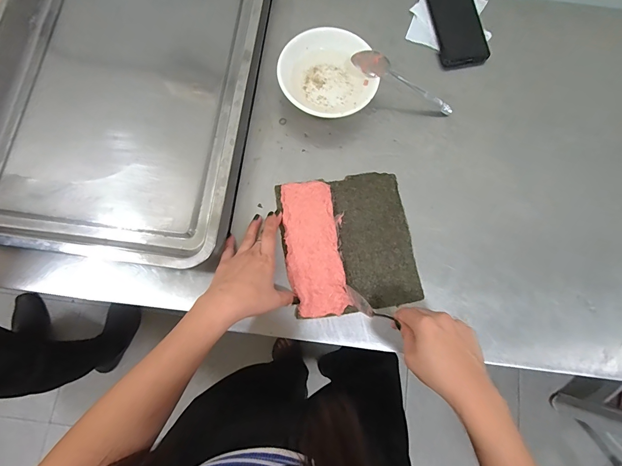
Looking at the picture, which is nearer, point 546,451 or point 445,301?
point 445,301

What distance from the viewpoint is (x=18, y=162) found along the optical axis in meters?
0.507

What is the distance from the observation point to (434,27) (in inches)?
22.02

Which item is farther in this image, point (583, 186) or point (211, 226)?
point (583, 186)

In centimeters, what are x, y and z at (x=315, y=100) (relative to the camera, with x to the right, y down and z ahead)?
(0.7, -20.3, 52.0)

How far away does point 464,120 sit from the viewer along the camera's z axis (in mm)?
545

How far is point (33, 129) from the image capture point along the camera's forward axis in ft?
1.696

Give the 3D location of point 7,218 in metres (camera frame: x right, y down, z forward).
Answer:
(-0.447, -0.022, 0.501)

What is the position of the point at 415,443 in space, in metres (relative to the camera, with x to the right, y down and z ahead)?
(0.353, 0.712, 1.150)

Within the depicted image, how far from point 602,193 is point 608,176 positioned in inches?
1.19

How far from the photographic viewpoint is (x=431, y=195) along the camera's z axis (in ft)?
1.675

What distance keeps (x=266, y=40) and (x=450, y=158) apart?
0.352 meters

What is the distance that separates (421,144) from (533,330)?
0.308 m

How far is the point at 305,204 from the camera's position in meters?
0.485

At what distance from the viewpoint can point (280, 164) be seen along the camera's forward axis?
1.661 ft

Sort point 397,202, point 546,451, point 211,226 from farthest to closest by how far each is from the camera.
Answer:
1. point 546,451
2. point 397,202
3. point 211,226

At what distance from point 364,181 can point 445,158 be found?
0.137 m

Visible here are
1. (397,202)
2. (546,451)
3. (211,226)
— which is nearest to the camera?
(211,226)

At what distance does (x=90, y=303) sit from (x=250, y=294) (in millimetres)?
1129

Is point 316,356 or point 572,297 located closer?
point 572,297

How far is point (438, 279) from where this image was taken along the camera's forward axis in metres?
0.482

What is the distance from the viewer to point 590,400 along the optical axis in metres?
1.120

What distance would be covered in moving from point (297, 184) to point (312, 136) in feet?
0.274
